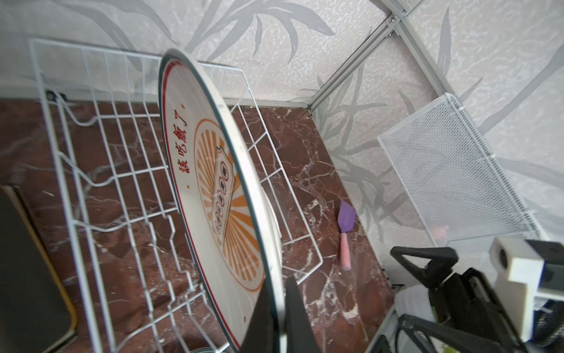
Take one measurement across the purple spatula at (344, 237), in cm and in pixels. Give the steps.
Physical span ≈ 19.5 cm
Edges: (342, 267), (348, 203)
Apparent span = √((348 − 342)² + (267 − 203)²) = 64 px
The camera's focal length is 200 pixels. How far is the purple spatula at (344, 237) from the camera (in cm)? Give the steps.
Distance = focal length × physical span ÷ apparent span = 200 × 19.5 ÷ 64 = 60.9 cm
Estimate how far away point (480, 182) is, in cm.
50.1
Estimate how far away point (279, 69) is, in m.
0.594
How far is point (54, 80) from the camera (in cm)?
35.2
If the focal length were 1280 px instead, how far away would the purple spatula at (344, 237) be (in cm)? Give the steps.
Distance = focal length × physical span ÷ apparent span = 1280 × 19.5 ÷ 64 = 390.0 cm
